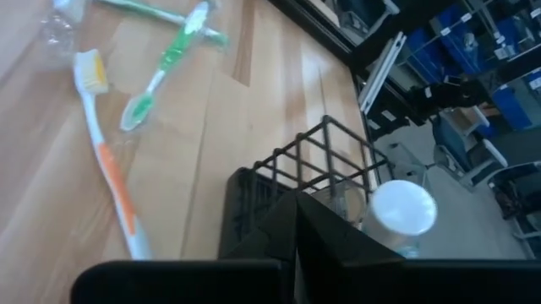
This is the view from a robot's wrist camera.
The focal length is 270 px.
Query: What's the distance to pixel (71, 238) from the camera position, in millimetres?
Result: 142mm.
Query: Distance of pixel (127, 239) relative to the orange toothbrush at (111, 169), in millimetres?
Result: 44mm.
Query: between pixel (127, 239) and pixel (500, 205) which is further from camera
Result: Pixel (500, 205).
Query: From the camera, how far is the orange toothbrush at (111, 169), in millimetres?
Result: 167mm.
